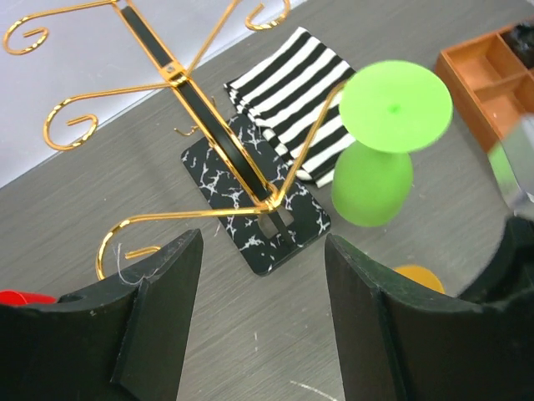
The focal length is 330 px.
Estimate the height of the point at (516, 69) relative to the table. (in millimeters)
35 mm
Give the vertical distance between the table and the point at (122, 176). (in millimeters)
0 mm
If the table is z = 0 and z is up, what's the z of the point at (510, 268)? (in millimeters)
295 mm
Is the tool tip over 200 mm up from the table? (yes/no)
Yes
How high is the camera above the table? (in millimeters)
493 mm
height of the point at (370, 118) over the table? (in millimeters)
289 mm
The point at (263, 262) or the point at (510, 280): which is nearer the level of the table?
The point at (263, 262)
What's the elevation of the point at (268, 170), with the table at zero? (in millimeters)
18 mm
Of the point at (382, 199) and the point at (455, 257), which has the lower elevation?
The point at (455, 257)
